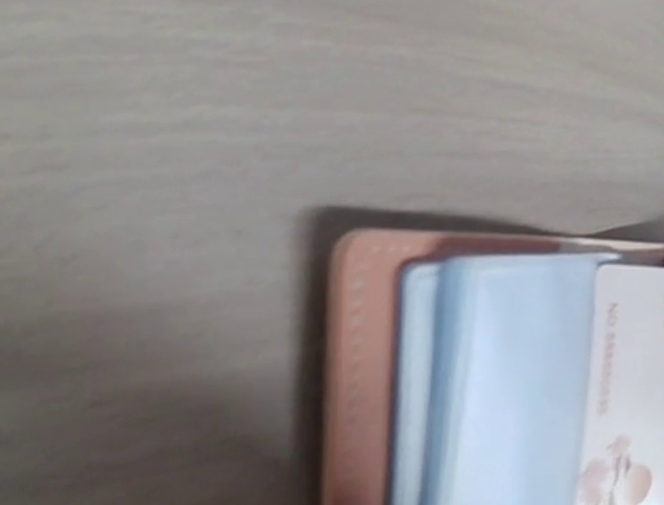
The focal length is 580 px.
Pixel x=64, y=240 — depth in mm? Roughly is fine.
About 72 millimeters.
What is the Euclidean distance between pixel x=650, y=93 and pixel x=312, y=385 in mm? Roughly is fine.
About 133 millimeters, straight-line.
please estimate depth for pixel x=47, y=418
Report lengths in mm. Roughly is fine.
That's 71 millimeters.
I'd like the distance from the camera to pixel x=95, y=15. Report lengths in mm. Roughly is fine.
I'd estimate 72 millimeters.
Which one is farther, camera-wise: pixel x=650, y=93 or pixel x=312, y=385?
Pixel x=650, y=93 lies farther out.
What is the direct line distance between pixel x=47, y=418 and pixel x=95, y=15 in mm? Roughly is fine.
Roughly 57 millimeters.
